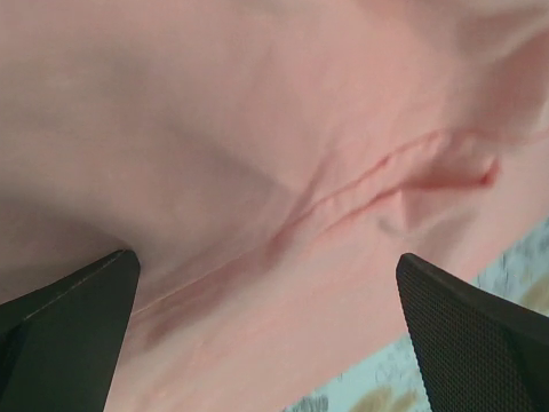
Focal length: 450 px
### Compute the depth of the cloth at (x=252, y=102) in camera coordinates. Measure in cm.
14.5 centimeters

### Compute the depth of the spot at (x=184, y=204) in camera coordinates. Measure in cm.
14.8 centimeters

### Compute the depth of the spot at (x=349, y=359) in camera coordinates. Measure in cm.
25.4 centimeters

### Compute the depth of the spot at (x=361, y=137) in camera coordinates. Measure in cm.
18.0 centimeters

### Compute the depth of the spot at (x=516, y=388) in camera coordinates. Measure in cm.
7.7 centimeters

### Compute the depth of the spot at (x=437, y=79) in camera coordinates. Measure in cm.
18.8 centimeters

